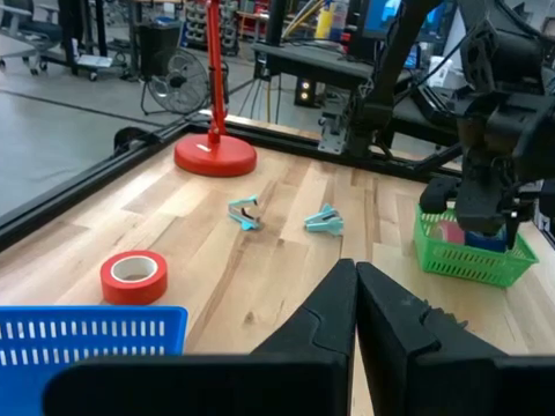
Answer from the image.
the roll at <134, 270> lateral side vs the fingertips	Left
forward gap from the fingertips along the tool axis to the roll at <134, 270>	10 in
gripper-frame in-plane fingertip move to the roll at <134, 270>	Left by 8 in and down by 6 in
